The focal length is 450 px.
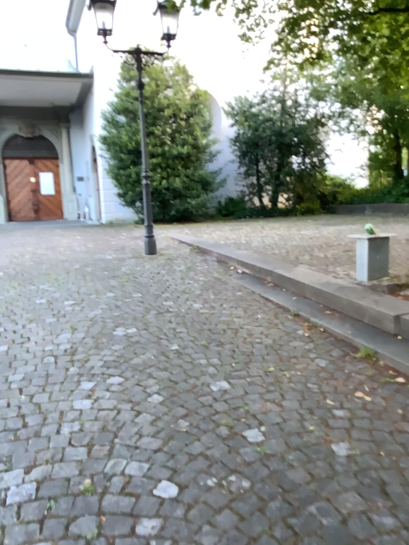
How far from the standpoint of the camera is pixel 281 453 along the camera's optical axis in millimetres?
1985

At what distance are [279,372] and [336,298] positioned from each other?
4.31 feet

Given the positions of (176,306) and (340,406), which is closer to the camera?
(340,406)

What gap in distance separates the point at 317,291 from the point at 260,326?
0.78 metres

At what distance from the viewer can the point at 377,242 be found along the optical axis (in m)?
4.16

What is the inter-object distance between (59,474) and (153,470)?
39 centimetres

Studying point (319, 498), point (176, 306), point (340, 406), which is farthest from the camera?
point (176, 306)

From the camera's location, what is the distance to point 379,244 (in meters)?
4.16

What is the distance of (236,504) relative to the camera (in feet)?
5.50

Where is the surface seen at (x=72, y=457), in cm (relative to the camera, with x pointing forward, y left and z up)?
(198, 58, -85)

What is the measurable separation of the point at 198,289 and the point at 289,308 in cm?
115

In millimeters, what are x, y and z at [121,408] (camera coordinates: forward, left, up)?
(2385, 437, -757)

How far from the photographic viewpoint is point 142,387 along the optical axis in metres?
2.62

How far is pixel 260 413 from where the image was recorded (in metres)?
2.34

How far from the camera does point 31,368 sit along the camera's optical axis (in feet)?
9.61

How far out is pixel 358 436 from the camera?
211 centimetres

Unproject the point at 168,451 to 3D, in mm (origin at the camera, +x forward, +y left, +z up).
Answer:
(2016, 159, -832)

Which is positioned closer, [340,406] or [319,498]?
[319,498]

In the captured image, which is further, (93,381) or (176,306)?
(176,306)

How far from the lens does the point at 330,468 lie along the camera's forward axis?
1875 mm

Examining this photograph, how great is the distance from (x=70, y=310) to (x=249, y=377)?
6.88 feet

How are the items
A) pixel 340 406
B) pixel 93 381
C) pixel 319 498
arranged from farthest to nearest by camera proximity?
pixel 93 381 > pixel 340 406 > pixel 319 498

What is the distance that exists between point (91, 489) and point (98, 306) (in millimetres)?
2638
